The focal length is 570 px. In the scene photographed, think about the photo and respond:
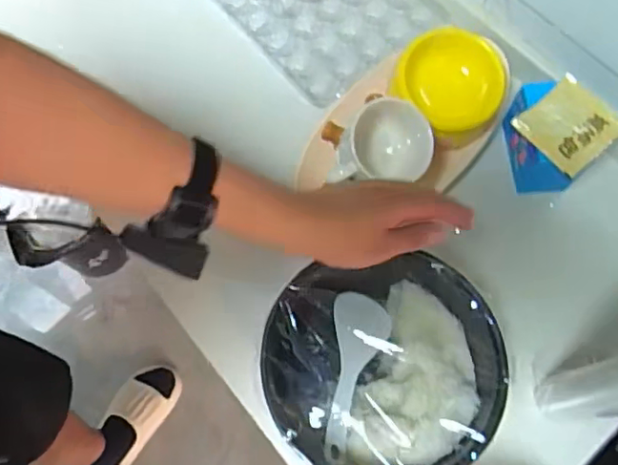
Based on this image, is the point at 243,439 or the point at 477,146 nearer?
the point at 477,146

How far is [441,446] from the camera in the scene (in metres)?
0.52

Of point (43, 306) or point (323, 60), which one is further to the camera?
point (43, 306)

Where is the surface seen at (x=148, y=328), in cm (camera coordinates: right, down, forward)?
(-39.8, 23.8, 139.9)

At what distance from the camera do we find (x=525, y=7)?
2.321 ft

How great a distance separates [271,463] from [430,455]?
0.87 meters

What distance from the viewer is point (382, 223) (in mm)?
464

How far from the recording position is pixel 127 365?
1390mm

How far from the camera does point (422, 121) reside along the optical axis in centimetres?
59.5

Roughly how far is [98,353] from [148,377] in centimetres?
16.9

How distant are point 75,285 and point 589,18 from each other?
1269 millimetres

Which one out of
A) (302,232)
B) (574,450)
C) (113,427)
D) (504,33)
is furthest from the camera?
(113,427)

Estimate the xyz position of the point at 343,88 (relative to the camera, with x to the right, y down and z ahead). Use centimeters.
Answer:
(4.5, -18.8, 73.8)

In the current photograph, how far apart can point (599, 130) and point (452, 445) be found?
0.38 meters

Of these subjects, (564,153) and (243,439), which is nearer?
(564,153)

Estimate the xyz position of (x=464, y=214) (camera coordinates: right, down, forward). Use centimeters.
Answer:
(14.5, -1.7, 52.9)

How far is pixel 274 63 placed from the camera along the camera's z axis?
767mm

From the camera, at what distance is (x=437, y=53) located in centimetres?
65.7

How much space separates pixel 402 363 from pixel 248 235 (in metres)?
0.22

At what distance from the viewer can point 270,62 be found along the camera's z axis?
30.28 inches

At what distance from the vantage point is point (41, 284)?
4.771ft

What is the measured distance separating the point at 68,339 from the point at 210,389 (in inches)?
15.27

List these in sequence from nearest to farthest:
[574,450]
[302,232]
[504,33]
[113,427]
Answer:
1. [302,232]
2. [574,450]
3. [504,33]
4. [113,427]
